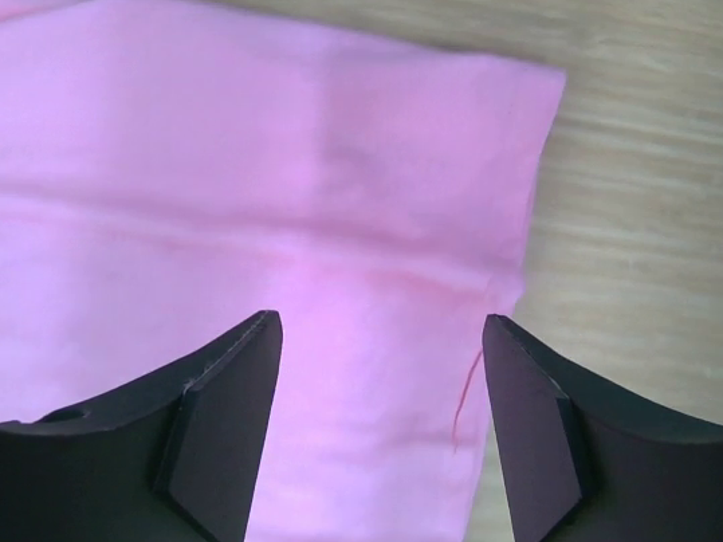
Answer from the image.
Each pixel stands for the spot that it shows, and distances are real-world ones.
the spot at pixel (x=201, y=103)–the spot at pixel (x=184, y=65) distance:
0.8 in.
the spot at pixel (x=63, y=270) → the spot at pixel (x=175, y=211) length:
2.6 in.
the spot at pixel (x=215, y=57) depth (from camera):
10.4 in.
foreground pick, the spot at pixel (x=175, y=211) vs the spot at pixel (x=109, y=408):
The spot at pixel (x=109, y=408).
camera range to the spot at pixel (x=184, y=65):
10.4 in.
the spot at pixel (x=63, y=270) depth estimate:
11.1 in.
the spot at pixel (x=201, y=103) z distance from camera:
10.6 in.
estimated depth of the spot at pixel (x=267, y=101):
10.6 in.
